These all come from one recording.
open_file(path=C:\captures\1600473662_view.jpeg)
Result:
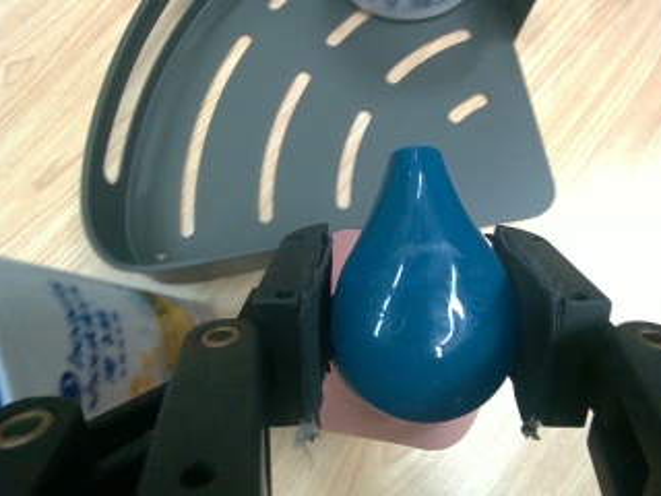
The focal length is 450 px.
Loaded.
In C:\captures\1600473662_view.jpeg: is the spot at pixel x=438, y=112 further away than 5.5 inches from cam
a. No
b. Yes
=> b
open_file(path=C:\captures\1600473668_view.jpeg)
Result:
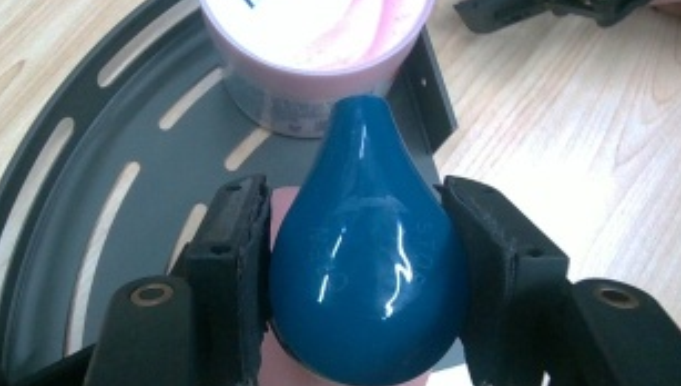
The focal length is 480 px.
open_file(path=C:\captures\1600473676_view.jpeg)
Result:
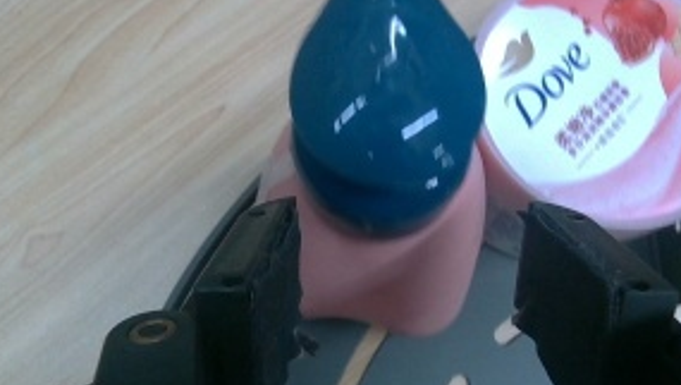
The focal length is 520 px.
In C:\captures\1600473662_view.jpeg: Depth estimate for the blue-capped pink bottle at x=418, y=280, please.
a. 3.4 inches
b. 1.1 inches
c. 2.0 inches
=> a
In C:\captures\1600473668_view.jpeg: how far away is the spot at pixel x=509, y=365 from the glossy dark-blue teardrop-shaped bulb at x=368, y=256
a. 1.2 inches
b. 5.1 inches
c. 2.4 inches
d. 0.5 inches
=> a
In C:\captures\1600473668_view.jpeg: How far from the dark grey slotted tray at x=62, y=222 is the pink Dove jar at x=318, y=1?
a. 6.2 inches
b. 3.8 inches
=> a
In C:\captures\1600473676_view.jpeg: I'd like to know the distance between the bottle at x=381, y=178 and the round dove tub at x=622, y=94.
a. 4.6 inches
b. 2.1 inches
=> a
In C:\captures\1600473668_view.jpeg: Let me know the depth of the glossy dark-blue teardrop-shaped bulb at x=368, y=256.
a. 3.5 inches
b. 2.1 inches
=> a
